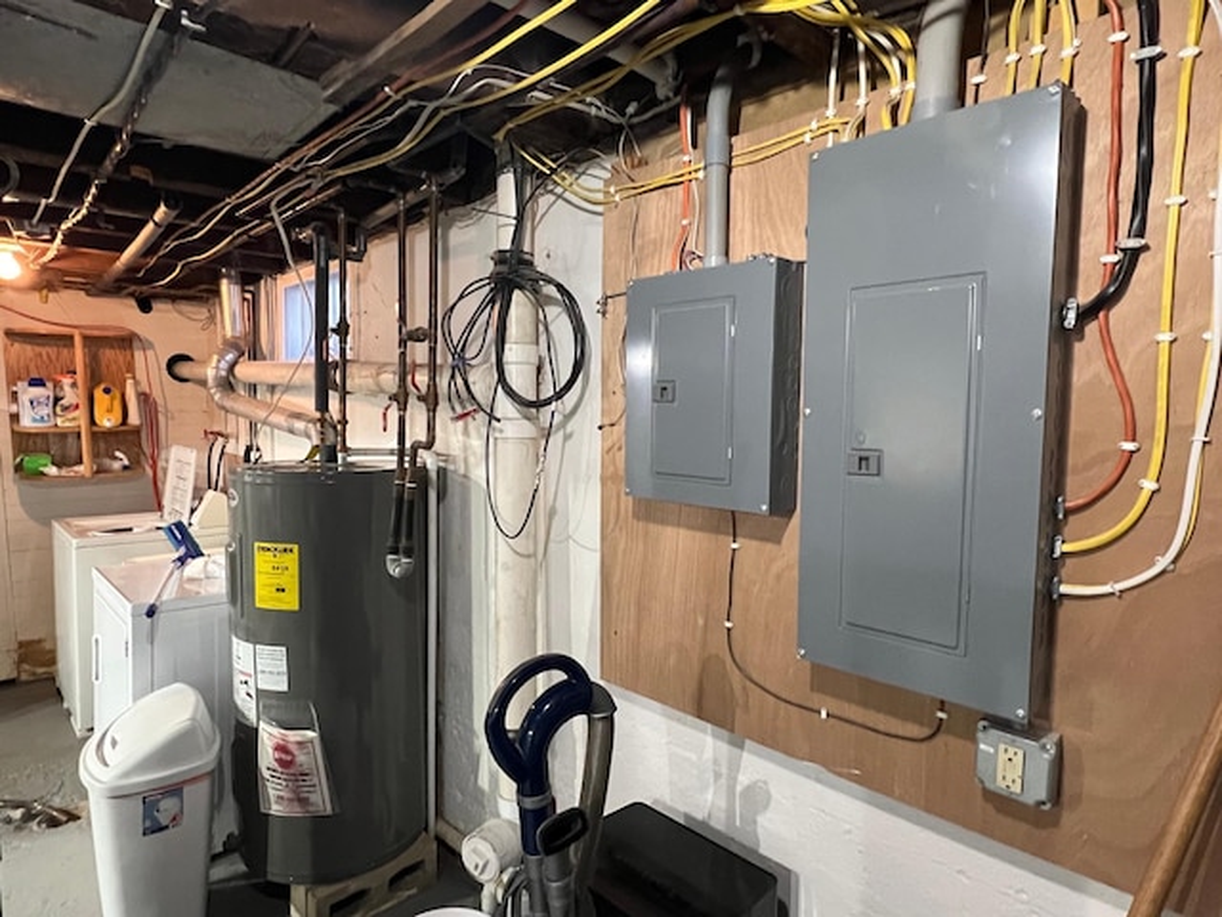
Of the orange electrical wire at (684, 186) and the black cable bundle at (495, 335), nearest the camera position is the orange electrical wire.
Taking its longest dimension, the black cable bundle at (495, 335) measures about 2.9 ft.
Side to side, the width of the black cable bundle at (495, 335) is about 1.1 ft.
